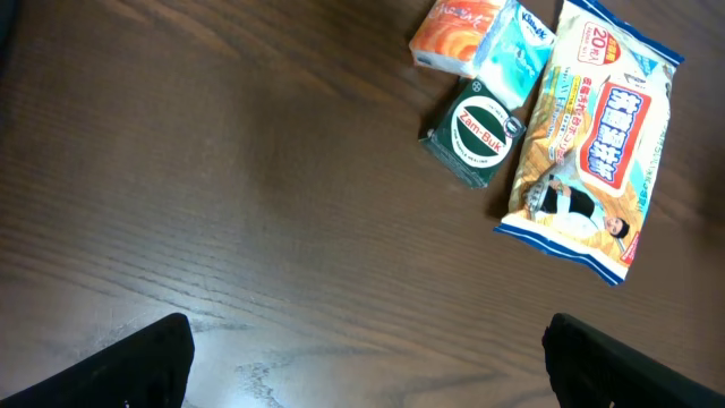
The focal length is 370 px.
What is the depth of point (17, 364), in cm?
22.6
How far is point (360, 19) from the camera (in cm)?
28.5
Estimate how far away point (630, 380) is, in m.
0.065
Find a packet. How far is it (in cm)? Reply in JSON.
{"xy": [597, 126], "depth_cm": 30.1}
